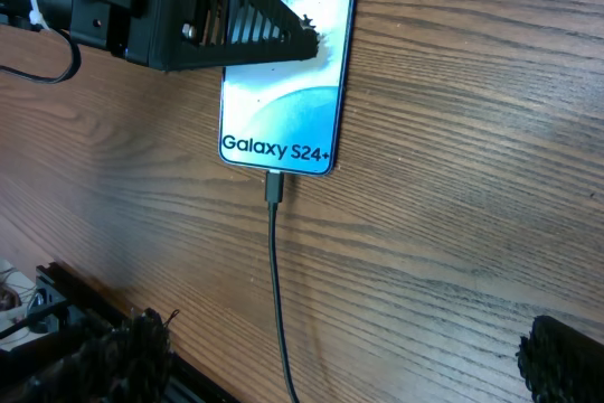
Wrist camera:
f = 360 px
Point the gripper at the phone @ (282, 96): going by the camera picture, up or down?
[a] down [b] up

b

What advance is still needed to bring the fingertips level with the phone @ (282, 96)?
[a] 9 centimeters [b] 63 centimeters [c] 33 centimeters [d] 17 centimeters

d

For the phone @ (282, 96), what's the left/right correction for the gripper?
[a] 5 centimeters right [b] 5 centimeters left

b

